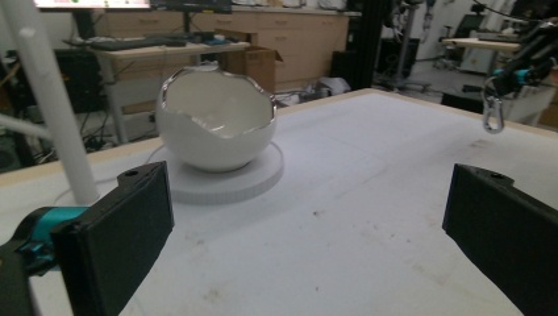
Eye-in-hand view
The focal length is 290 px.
For a 20 centimetres opening, is the white egg-shaped bowl at (216, 113) narrow enough? True or false? Answer: true
What's the z-distance of the white egg-shaped bowl at (216, 113) from the camera? Spell it out. Answer: thirty-seven centimetres
